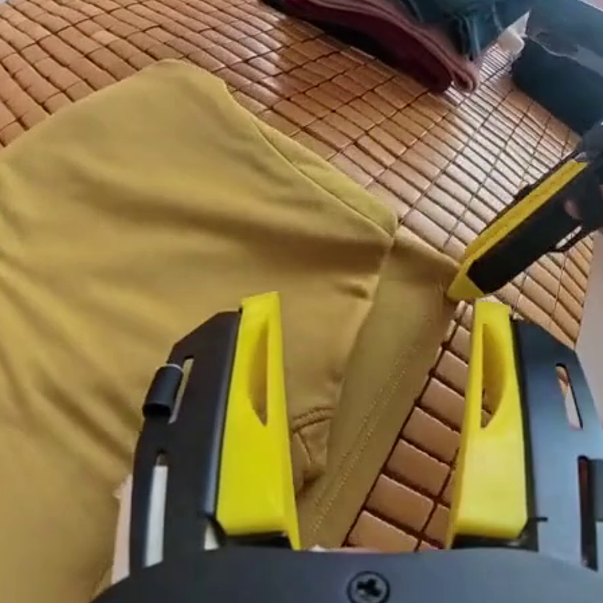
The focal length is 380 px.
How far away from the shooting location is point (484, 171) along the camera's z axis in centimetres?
36.5

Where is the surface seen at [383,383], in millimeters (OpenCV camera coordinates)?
(49, 51, 225)

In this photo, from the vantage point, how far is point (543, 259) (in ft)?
1.060

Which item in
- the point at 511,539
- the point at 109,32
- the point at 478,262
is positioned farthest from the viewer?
the point at 109,32

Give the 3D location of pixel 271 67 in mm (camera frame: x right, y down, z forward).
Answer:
(-41, -248, 365)

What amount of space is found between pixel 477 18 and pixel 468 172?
18.3 centimetres

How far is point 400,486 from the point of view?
19.9 centimetres

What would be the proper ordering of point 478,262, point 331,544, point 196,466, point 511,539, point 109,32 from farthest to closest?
1. point 109,32
2. point 478,262
3. point 331,544
4. point 196,466
5. point 511,539

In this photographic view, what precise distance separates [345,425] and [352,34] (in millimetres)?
458

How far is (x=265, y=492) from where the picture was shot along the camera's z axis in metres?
0.068

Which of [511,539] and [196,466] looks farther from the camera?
[196,466]

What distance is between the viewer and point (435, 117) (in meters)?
0.389

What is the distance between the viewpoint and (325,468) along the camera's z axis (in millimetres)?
193

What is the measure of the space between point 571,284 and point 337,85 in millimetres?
331

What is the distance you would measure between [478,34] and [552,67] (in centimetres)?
24.7

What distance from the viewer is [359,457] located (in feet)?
0.659

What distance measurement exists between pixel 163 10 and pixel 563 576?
1.900 feet

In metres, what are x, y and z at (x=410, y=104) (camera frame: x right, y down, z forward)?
(0.118, -0.230, 0.390)

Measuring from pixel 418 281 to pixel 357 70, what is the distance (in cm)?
29.4

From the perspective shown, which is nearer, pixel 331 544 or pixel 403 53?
pixel 331 544

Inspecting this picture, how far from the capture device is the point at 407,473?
20.5cm

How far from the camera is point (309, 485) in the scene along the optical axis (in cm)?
18.9
